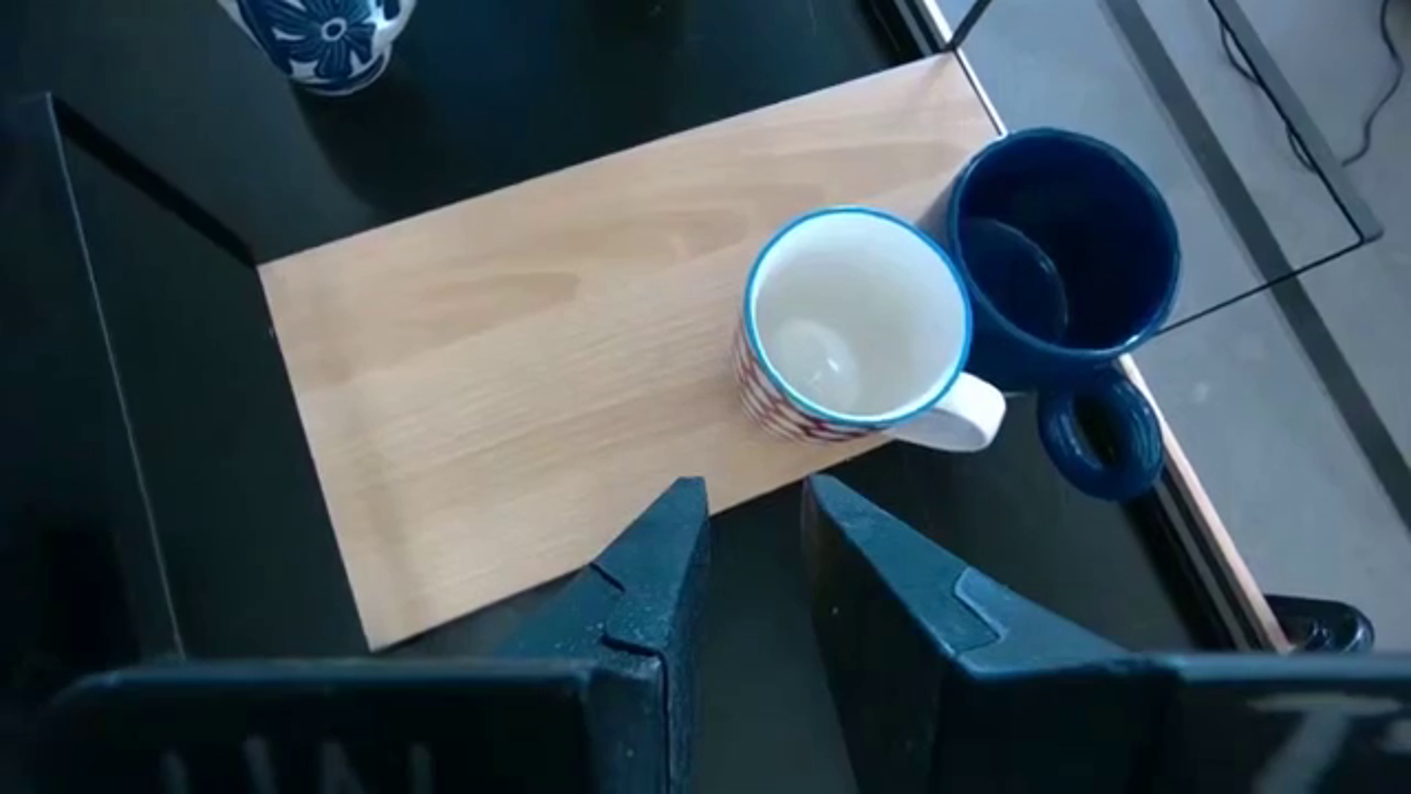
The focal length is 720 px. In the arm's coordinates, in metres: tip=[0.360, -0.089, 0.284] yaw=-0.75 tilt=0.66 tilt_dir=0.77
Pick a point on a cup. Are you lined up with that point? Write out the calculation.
Cup: pixel (1050, 221)
Going straight down, the gripper lands at: (705, 587)
Error right in the image ≈ 0.172 m
Error up in the image ≈ 0.176 m
Image right, in the arm's axes = (cos(yaw), sin(yaw)) = (cos(-0.75), sin(-0.75)) = (0.732, -0.682)
Image up, in the arm's axes = (-sin(yaw), cos(yaw)) = (0.682, 0.732)
Move = error right × image right + error up × image up = 0.172 × (0.732, -0.682) + 0.176 × (0.682, 0.732) = (0.246, 0.012) m
New position = tip + move = (0.360, -0.089) + (0.246, 0.012) = (0.606, -0.077) m
Distance to move = √(0.246² + 0.012²) = 0.246 m
Lined up (within 0.02 m)? 0.246 ≥ 0.02, so no
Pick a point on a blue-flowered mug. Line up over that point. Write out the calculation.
Blue-flowered mug: pixel (325, 36)
Going straight down, the gripper lands at: (705, 587)
Error right in the image ≈ -0.200 m
Error up in the image ≈ 0.274 m
Image right, in the arm's axes = (cos(yaw), sin(yaw)) = (cos(-0.75), sin(-0.75)) = (0.732, -0.682)
Image up, in the arm's axes = (-sin(yaw), cos(yaw)) = (0.682, 0.732)
Move = error right × image right + error up × image up = -0.200 × (0.732, -0.682) + 0.274 × (0.682, 0.732) = (0.040, 0.337) m
New position = tip + move = (0.360, -0.089) + (0.040, 0.337) = (0.400, 0.248) m
Distance to move = √(0.040² + 0.337²) = 0.339 m
Lined up to begin with (within 0.02 m)? 0.339 ≥ 0.02, so no
